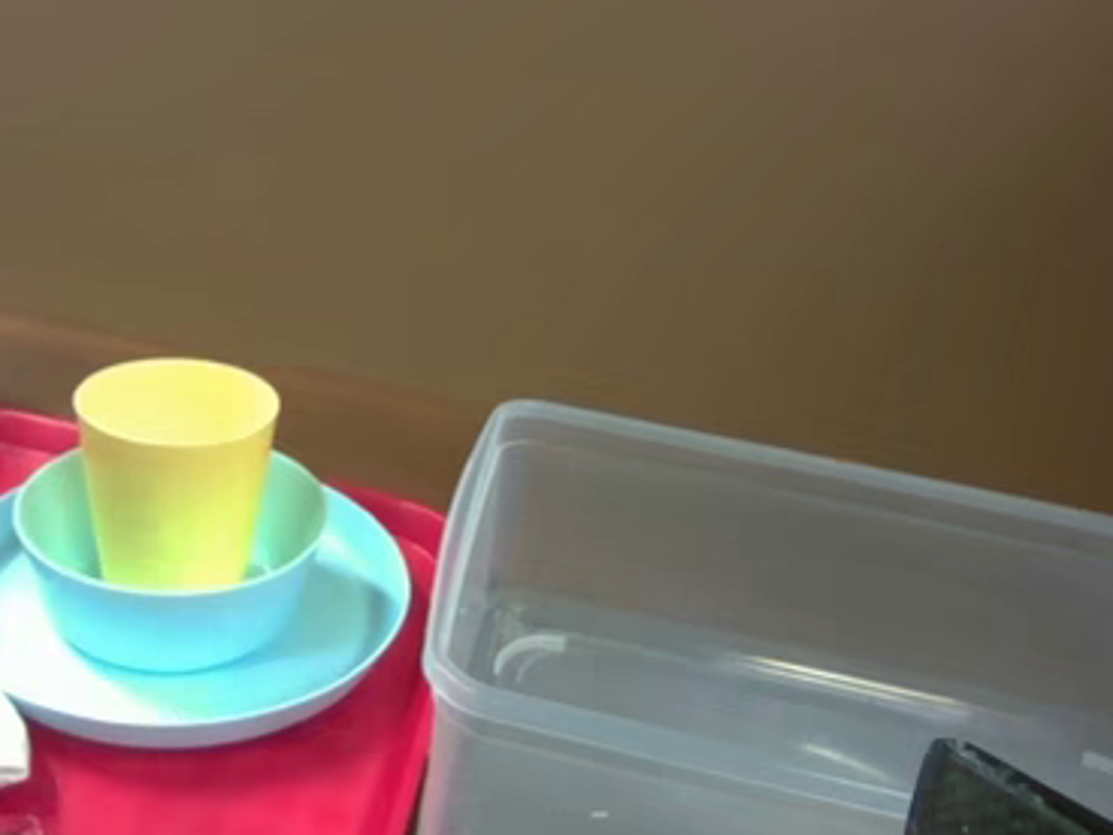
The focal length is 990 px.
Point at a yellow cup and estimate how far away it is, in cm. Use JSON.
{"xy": [179, 473], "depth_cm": 34.4}
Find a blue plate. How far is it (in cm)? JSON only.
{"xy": [343, 642], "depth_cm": 38.6}
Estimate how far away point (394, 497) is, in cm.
51.7
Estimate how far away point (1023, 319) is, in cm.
55.4
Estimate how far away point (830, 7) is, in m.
0.51
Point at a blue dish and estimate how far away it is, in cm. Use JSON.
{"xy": [170, 603], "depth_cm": 33.2}
